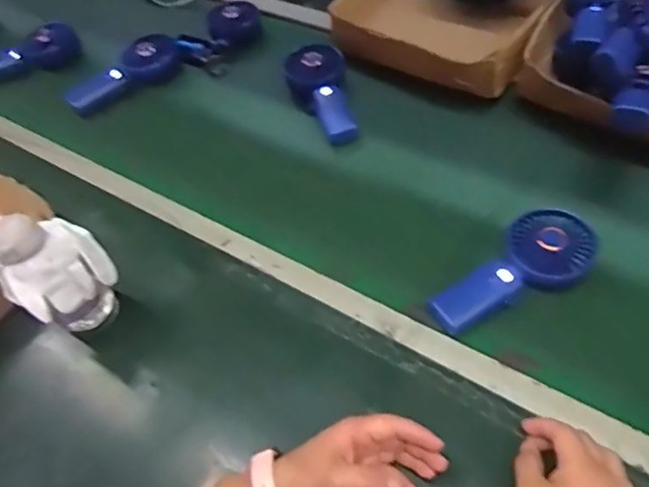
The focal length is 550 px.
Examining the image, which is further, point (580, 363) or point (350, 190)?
point (350, 190)

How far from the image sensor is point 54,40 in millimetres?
885

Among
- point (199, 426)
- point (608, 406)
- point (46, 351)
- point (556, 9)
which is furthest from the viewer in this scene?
point (556, 9)

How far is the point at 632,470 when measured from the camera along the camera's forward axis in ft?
1.470

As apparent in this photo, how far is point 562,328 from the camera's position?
515mm

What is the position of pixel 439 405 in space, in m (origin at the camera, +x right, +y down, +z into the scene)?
(0.106, 0.149, 0.500)

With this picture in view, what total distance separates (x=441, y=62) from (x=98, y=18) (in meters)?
0.689

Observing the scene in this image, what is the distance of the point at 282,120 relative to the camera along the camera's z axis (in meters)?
0.790

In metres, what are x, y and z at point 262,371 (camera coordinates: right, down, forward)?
(-0.061, 0.127, 0.549)

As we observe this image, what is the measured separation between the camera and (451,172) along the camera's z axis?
728 millimetres

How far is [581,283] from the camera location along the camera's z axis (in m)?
0.533

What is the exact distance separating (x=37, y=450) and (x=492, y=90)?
65.8cm

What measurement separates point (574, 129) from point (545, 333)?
0.324m

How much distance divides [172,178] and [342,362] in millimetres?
435

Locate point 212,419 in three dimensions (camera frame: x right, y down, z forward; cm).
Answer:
(-10.7, 17.0, 53.5)

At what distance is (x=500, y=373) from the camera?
0.517 meters

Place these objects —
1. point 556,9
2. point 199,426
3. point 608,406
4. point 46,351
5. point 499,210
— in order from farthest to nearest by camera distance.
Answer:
1. point 556,9
2. point 499,210
3. point 46,351
4. point 199,426
5. point 608,406

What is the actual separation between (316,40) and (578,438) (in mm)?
657

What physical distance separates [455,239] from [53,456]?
495mm

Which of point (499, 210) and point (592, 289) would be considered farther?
point (499, 210)

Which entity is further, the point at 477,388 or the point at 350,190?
the point at 350,190

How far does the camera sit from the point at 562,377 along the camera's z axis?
503 millimetres

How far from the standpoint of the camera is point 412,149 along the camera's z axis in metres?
0.746
